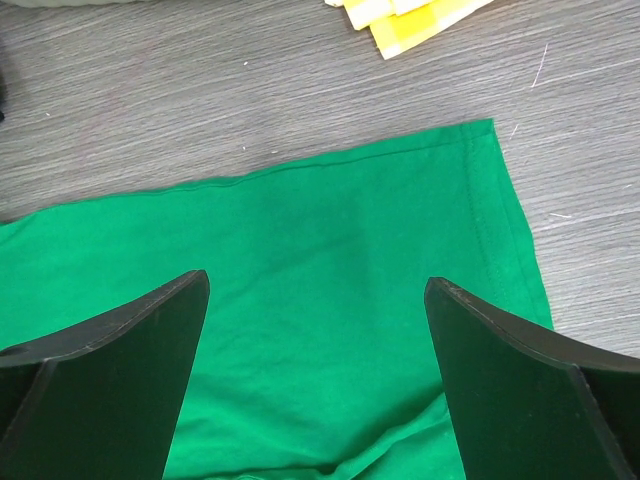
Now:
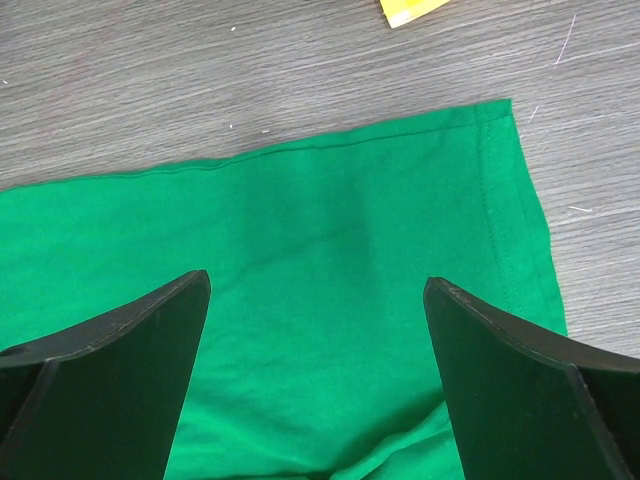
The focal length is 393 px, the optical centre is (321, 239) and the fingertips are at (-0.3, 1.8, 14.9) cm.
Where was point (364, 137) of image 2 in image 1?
[362, 155]
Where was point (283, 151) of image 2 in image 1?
[290, 169]
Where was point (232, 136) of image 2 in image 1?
[245, 157]
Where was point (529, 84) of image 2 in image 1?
[509, 105]
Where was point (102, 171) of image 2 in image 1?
[130, 190]
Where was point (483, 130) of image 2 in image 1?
[468, 146]
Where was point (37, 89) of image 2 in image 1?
[75, 119]
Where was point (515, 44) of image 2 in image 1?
[495, 70]
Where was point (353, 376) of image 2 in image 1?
[357, 373]
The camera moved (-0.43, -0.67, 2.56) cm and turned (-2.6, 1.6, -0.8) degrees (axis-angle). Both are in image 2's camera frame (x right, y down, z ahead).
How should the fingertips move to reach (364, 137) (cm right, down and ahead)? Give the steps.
Match in image 1: (362, 155)
Lens distortion: small
With the camera's turn undone = (362, 155) rotated by (2.6, -1.6, 0.8) degrees = (353, 137)
Parallax in x = 353 − 364 = -11 px
Pixels from centre = 353 − 321 = 32 px
Depth = (focal length × move right − pixels from centre × move ahead) ÷ parallax = (393 × (-0.43) − 32 × 2.56) ÷ (-11) = (-168.99 − 81.92) ÷ (-11) = -250.91 ÷ (-11) = 22.8 cm
Right of the camera = (x − centre x) × depth ÷ focal length = (364 − 321) × 22.8 ÷ 393 = 2.5 cm
Down from the camera = (y − centre y) × depth ÷ focal length = (137 − 239) × 22.8 ÷ 393 = -5.9 cm
Offset = (right, down, depth) − fingertips = (2.5, -5.9, 22.8) − (-0.3, 1.8, 14.9) = (2.8, -7.7, 7.9) cm
Would closing now pinch that exact spot? no
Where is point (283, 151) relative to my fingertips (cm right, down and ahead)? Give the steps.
Match in image 1: (290, 169)
Lens distortion: small
With the camera's turn undone = (290, 169) rotated by (2.6, -1.6, 0.8) degrees = (280, 150)
Parallax in x = 280 − 283 = -3 px, too small to triangulate
Depth ≈ 23.6 cm
Right of the camera = (x − centre x) × depth ÷ focal length = (283 − 321) × 23.6 ÷ 393 = -2.3 cm
Down from the camera = (y − centre y) × depth ÷ focal length = (151 − 239) × 23.6 ÷ 393 = -5.3 cm
Offset = (right, down, depth) − fingertips = (-2.3, -5.3, 23.6) − (-0.3, 1.8, 14.9) = (-2.0, -7.1, 8.7) cm
Would closing now pinch that exact spot? no
